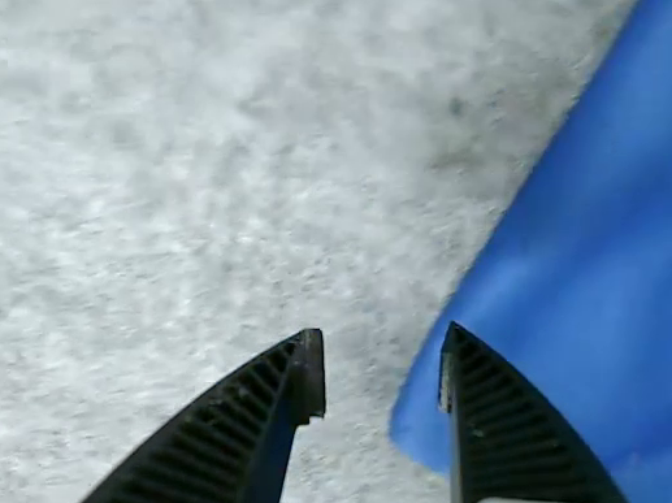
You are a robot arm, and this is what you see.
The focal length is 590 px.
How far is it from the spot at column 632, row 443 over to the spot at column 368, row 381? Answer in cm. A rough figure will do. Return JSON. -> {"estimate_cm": 9}
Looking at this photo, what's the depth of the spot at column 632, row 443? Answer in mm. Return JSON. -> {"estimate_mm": 201}
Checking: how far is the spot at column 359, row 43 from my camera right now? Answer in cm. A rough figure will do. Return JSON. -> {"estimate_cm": 14}
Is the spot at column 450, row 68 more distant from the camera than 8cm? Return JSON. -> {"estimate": true}
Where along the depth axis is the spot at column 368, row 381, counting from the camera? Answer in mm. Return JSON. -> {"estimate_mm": 198}
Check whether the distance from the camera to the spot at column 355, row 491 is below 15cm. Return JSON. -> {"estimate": false}
